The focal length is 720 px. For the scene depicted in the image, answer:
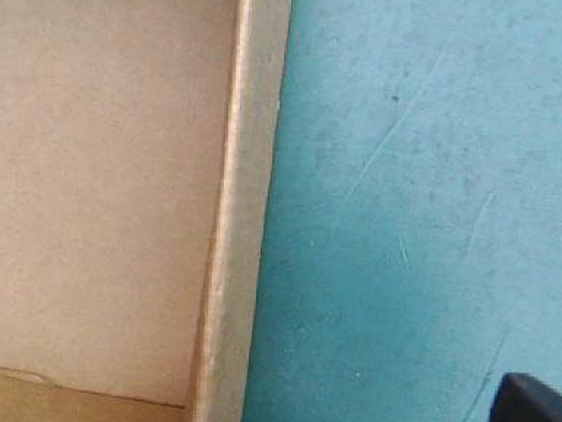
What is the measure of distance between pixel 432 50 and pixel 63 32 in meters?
0.14

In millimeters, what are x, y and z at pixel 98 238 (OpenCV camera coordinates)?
(-70, 10, 274)

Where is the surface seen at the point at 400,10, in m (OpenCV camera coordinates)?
(0.043, -0.072, 0.267)

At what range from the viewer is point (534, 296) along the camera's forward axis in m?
0.26

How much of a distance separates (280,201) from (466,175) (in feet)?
0.22

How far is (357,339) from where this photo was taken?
268 millimetres

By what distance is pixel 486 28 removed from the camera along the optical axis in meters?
0.27

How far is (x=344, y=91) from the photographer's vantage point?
10.56 inches

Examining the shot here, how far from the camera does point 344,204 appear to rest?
0.880ft

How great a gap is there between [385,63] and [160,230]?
103mm

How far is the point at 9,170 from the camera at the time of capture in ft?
0.91

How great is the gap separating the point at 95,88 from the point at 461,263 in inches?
5.93

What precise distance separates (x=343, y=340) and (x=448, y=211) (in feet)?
0.20

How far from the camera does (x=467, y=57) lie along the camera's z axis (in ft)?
0.87

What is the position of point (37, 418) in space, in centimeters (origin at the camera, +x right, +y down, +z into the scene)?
(-8.4, 7.1, 24.3)

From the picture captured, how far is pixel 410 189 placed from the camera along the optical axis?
26.7 cm

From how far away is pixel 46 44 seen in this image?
27.5cm

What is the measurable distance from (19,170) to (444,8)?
0.17 m
